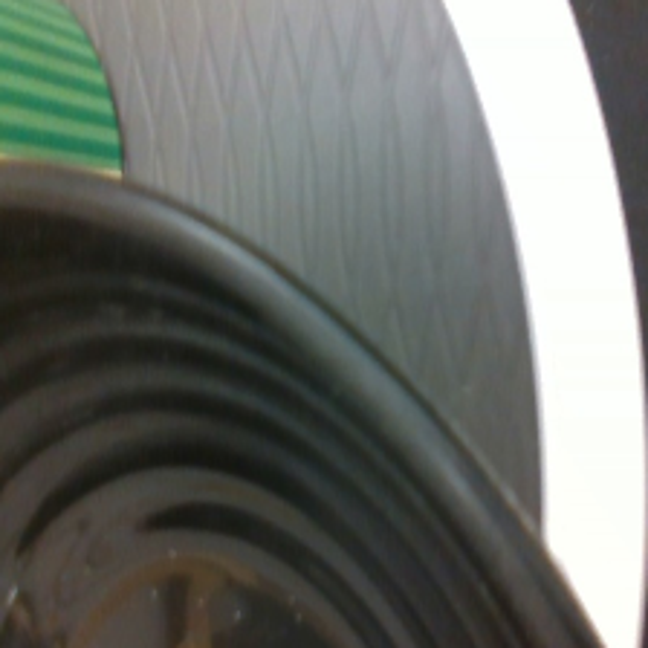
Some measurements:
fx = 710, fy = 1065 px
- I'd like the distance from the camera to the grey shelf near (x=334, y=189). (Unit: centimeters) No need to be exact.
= 16
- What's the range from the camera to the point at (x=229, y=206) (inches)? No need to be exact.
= 7
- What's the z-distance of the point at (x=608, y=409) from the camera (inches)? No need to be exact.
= 6
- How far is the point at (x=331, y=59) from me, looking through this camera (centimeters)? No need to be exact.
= 16
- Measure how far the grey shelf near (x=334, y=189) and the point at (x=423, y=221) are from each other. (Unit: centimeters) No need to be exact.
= 2
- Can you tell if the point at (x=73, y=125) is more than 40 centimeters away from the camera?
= No
